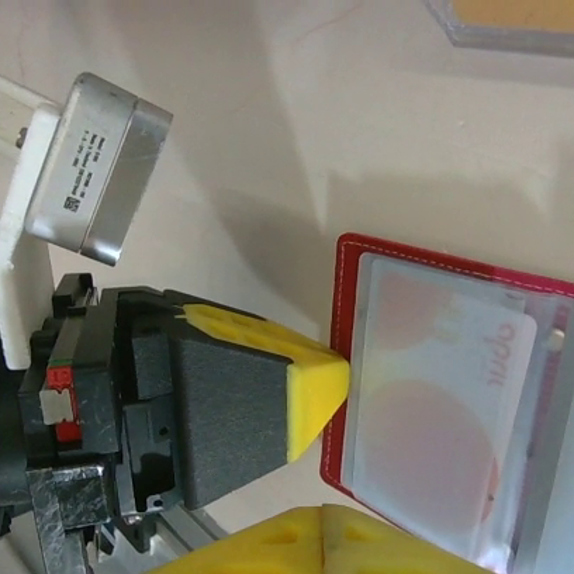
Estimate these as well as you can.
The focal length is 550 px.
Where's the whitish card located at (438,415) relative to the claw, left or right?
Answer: Right
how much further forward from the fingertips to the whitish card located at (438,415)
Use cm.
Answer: 7.7 centimeters
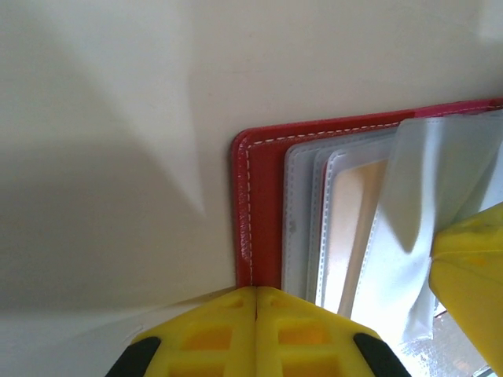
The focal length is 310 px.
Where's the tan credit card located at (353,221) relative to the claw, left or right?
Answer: Right
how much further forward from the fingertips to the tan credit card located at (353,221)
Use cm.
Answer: 1.4 centimeters
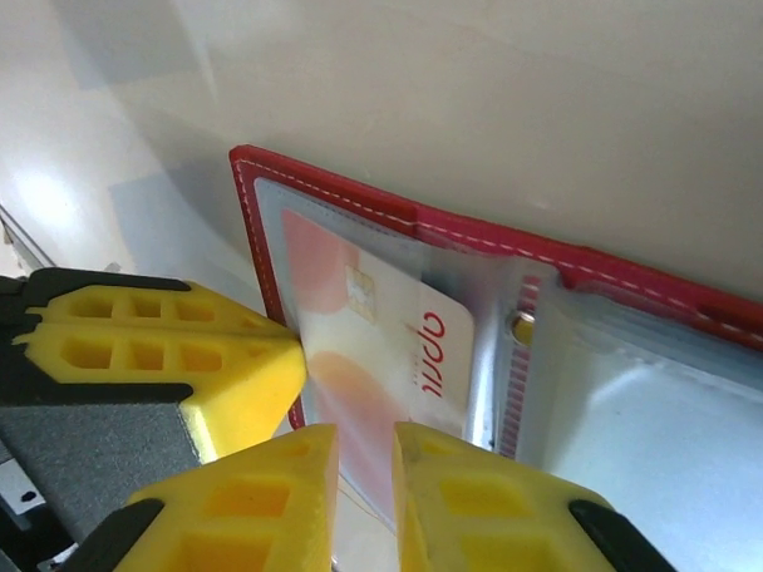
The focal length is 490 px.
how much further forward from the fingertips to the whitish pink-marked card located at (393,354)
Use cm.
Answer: 1.5 centimeters
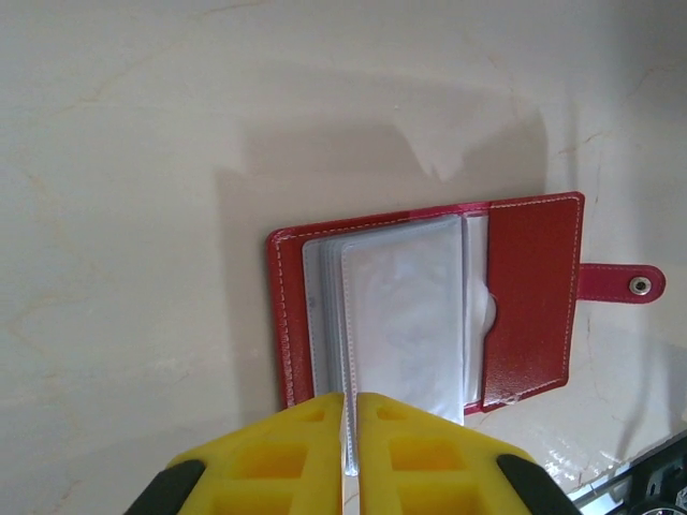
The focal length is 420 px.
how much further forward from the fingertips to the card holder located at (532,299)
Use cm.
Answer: 10.4 centimeters
